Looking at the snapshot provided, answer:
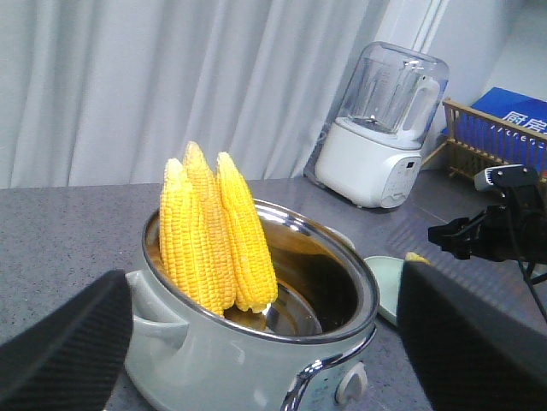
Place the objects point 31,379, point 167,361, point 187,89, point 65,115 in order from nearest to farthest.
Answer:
point 31,379 → point 167,361 → point 65,115 → point 187,89

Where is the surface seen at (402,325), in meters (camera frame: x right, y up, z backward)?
(0.039, -0.038, -0.120)

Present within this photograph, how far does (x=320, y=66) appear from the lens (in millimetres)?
926

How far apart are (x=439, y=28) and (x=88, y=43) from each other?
39.09 inches

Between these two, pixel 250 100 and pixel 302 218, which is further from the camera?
pixel 250 100

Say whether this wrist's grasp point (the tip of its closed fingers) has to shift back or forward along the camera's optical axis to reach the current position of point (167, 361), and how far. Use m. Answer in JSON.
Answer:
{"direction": "forward", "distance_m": 0.211}

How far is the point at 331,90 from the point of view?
3.205 ft

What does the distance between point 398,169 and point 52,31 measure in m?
0.695

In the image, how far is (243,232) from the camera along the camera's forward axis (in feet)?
1.478

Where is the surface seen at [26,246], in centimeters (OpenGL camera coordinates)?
(-29.9, -7.4, -54.6)

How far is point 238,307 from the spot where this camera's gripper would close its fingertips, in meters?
0.333

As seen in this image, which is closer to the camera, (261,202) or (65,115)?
(261,202)

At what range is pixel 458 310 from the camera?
0.090 m

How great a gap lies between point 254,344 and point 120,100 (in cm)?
49.2

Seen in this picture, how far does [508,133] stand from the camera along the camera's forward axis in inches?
49.97

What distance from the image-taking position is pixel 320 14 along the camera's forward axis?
85.9 cm

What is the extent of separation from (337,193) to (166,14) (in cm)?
60.0

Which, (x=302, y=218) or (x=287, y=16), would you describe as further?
(x=287, y=16)

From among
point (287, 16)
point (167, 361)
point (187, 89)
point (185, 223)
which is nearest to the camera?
point (167, 361)

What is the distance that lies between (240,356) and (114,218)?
0.418m

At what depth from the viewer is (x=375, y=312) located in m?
0.391

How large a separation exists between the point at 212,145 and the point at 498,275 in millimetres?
662

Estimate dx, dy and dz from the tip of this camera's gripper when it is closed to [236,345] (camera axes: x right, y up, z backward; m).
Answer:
(-0.019, -0.084, -0.190)

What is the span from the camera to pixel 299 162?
103.8 cm

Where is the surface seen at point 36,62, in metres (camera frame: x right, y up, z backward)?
(-0.303, 0.169, -0.576)

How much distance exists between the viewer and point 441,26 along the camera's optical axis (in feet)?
4.008

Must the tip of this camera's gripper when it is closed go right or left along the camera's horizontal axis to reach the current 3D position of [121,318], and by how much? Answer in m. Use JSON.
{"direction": "left", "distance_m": 0.037}
